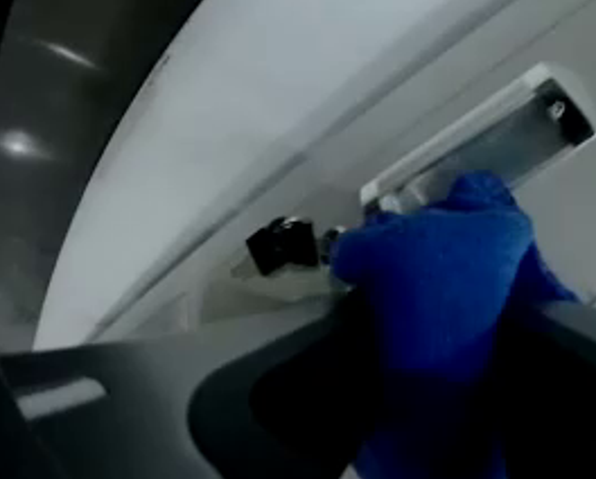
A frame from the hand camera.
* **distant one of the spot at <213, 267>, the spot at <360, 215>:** The spot at <213, 267>.
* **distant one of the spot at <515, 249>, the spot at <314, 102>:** The spot at <314, 102>.
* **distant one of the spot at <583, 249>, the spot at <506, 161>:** The spot at <506, 161>.
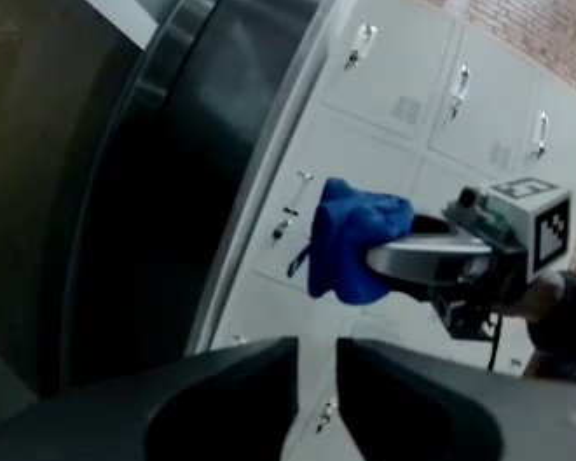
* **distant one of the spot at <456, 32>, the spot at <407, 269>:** The spot at <456, 32>.
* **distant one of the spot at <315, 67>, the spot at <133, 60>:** The spot at <315, 67>.
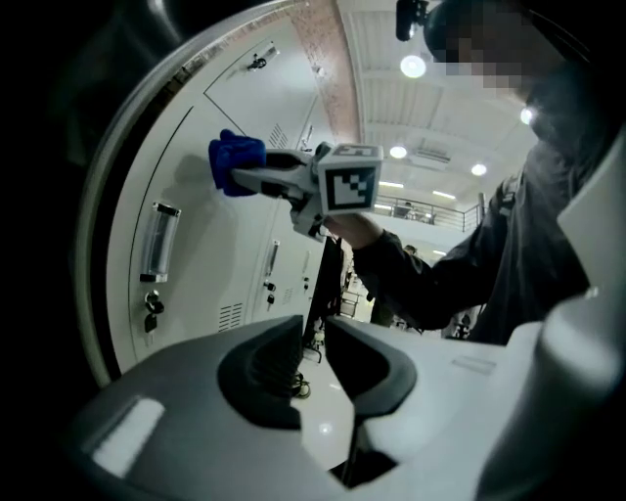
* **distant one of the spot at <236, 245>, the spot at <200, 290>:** The spot at <236, 245>.
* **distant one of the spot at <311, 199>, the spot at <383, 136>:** The spot at <383, 136>.
